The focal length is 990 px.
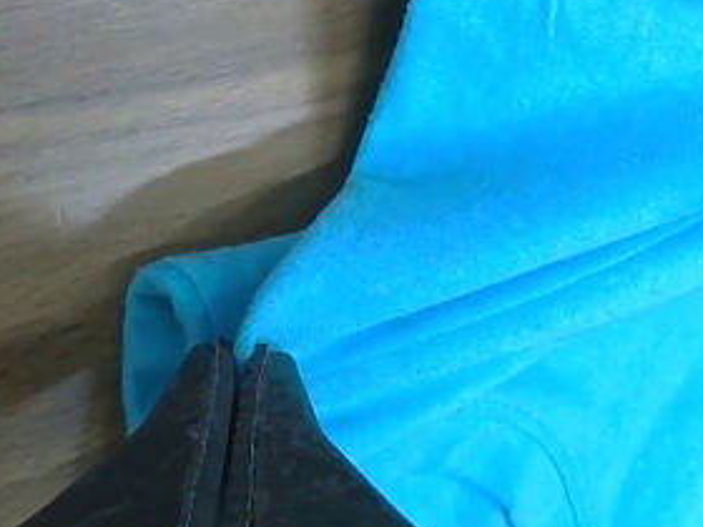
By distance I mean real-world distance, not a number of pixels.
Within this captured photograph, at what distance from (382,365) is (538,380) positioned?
0.05m

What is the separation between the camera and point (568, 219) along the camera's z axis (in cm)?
18.4

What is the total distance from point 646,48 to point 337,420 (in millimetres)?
94

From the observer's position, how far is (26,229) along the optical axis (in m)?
0.14

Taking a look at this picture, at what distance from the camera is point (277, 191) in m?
0.17

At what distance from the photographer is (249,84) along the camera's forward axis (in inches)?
6.38

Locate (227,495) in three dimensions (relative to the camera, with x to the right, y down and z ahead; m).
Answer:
(-0.011, 0.021, 0.089)

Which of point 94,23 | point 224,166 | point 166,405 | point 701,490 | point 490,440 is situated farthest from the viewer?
point 701,490

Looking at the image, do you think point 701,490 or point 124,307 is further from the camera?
point 701,490

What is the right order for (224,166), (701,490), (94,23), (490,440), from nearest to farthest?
(94,23) < (224,166) < (490,440) < (701,490)

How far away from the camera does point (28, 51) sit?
0.14 m

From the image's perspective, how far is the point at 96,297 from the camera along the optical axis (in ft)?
0.51

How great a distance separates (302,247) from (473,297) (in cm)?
3.8

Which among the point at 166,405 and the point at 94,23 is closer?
the point at 166,405

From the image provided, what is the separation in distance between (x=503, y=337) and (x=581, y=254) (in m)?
0.02

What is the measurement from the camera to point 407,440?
0.19 metres

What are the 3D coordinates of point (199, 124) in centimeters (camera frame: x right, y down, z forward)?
(-2.5, -2.3, 15.8)

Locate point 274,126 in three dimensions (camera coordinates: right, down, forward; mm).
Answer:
(-13, -23, 167)

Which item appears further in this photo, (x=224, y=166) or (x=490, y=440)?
(x=490, y=440)

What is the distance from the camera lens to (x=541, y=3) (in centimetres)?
18.0

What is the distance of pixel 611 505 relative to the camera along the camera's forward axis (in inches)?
9.59

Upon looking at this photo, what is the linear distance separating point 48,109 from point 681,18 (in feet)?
0.41

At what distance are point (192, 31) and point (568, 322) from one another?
9.6 centimetres
